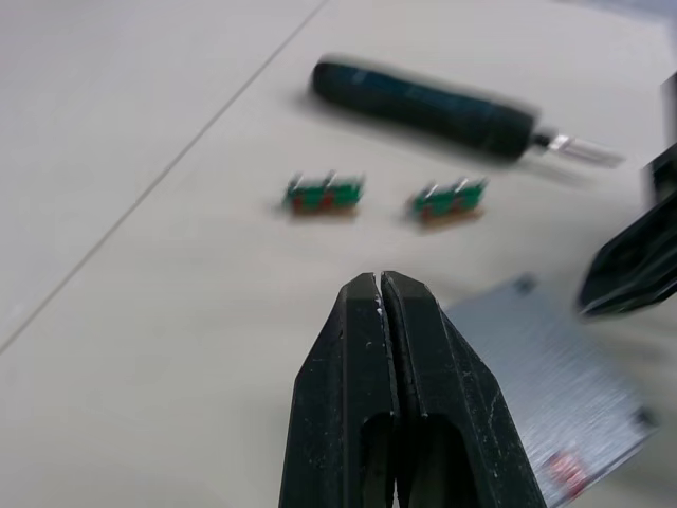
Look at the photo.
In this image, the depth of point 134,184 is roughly 26.0cm.
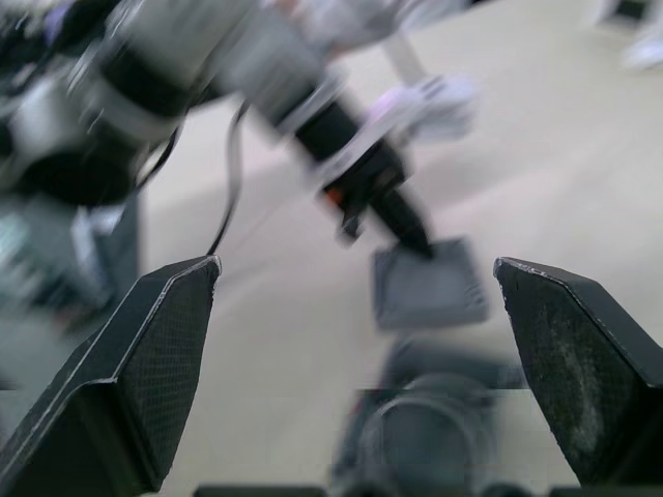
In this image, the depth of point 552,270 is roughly 8.5cm.
